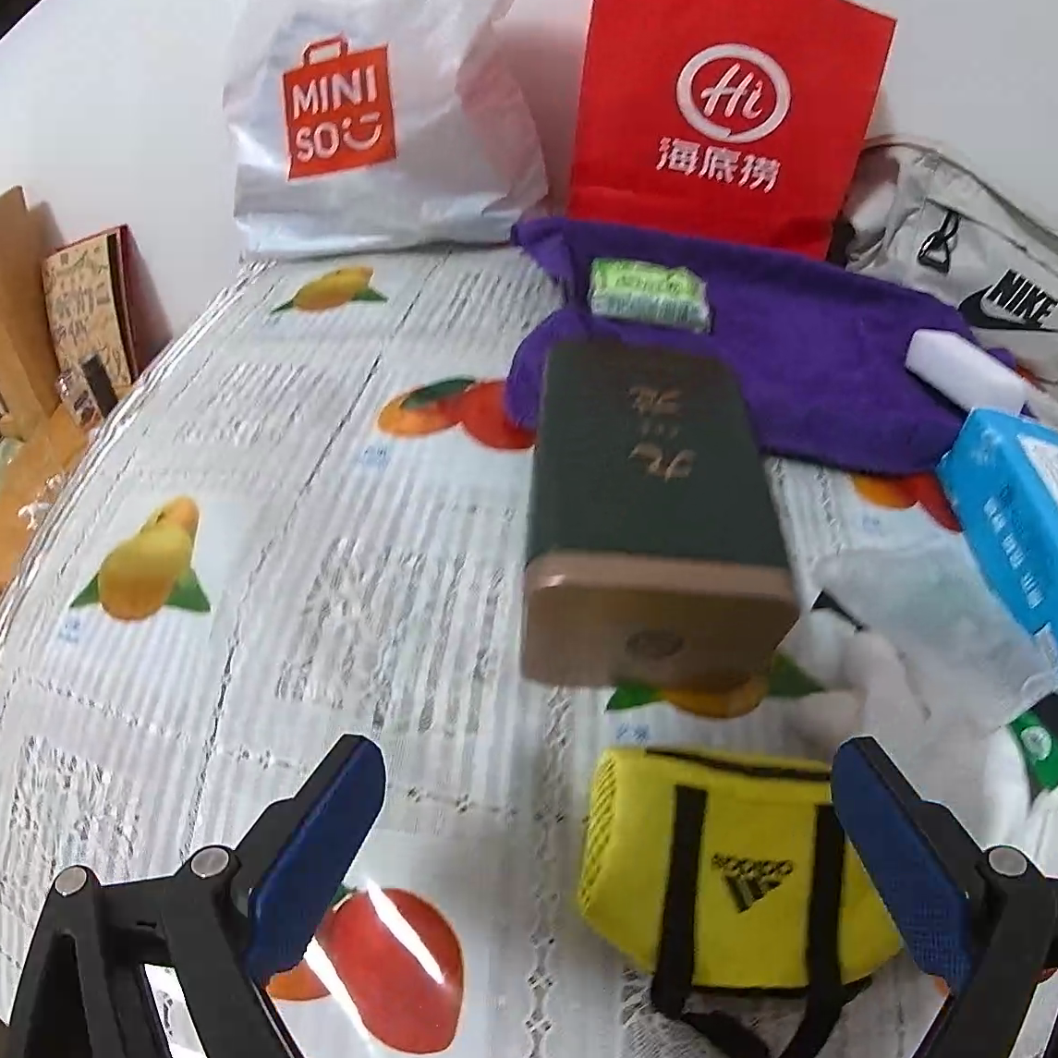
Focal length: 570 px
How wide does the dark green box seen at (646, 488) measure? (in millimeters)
Approximately 76 mm

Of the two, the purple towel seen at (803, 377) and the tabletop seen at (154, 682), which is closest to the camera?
The tabletop

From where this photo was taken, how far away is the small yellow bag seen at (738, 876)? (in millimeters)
Approximately 148 mm

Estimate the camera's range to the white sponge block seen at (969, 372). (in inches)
Approximately 12.1 in

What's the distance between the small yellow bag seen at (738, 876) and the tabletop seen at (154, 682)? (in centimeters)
Approximately 21.6 cm

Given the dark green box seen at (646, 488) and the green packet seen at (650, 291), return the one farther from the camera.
The green packet

